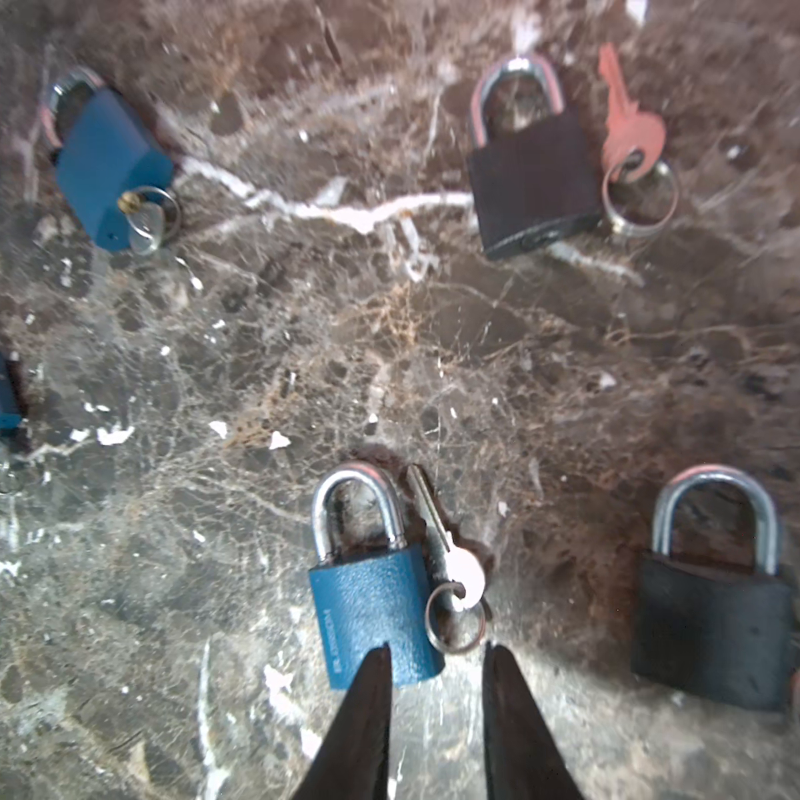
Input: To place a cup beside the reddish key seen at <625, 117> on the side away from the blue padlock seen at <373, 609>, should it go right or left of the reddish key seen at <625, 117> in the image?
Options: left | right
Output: right
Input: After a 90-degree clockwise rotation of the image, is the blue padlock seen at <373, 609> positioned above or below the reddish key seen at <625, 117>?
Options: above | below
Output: above
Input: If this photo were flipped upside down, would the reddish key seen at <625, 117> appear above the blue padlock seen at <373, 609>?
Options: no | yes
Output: no
